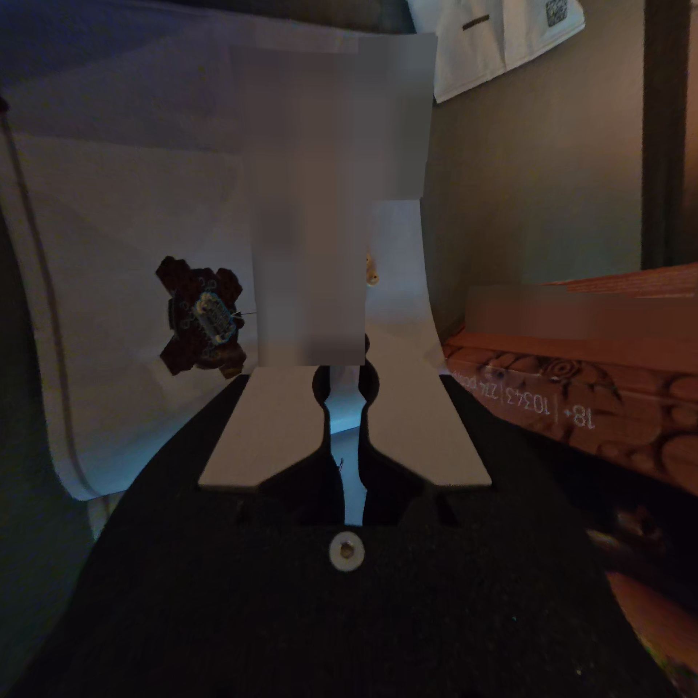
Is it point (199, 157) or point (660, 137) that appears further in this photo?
point (660, 137)

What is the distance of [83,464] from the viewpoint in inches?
4.72

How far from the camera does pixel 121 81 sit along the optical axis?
11.6 centimetres

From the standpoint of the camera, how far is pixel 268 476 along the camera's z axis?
65 millimetres

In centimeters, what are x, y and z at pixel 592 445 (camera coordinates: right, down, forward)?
(7.8, 3.1, 9.4)

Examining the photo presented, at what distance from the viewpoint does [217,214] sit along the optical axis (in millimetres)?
131

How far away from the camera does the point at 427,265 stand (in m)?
0.166

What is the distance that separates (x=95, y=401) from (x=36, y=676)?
0.336 ft

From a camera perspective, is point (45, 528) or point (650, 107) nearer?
point (45, 528)

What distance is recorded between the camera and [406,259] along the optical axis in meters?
0.161

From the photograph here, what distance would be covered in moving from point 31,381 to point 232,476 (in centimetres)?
11.5

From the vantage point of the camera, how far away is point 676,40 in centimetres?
20.6

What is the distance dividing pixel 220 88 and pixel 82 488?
17.9 cm

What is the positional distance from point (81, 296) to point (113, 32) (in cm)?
10.3

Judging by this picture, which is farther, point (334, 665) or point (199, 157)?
point (199, 157)

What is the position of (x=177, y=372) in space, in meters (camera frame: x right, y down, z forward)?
(-0.075, 0.010, 0.128)

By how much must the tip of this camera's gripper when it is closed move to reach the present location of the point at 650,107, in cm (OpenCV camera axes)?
(21.2, -15.9, 6.2)

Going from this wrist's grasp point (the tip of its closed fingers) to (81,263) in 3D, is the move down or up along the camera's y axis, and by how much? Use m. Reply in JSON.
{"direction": "up", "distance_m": 0.024}

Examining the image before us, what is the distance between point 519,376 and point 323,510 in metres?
0.117

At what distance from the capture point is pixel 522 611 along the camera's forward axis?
0.043 m

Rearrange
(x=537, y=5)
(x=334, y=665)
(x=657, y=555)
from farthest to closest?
1. (x=537, y=5)
2. (x=657, y=555)
3. (x=334, y=665)

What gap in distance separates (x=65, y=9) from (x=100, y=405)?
149 millimetres

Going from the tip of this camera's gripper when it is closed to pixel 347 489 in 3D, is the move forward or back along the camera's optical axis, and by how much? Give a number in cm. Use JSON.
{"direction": "forward", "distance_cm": 1.9}

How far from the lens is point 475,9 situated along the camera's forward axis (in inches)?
5.88

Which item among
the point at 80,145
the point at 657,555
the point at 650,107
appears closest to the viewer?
the point at 657,555

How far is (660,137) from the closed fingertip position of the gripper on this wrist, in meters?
0.275

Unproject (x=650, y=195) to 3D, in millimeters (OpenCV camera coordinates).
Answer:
(220, -112, 214)
